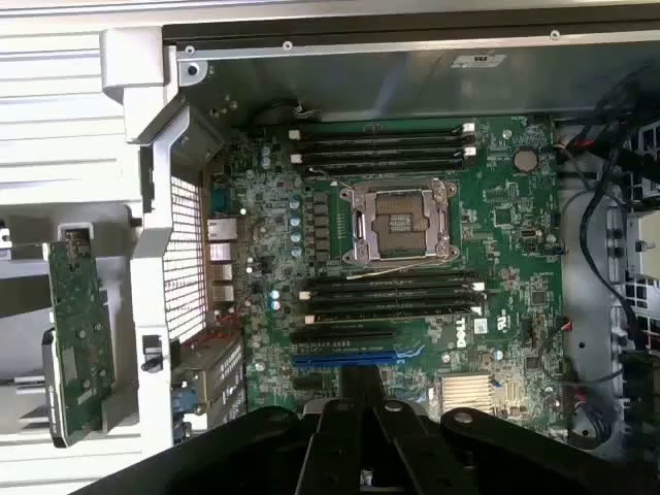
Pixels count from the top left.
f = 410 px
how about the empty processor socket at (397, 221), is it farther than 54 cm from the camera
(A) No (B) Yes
(A) No
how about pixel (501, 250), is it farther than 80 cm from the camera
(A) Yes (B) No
(B) No
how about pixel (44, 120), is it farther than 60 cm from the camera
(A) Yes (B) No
(B) No
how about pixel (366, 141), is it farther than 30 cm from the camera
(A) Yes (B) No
(A) Yes
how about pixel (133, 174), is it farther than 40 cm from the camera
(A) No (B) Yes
(A) No
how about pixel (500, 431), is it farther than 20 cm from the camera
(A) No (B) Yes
(A) No
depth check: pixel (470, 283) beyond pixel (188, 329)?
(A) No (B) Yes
(B) Yes
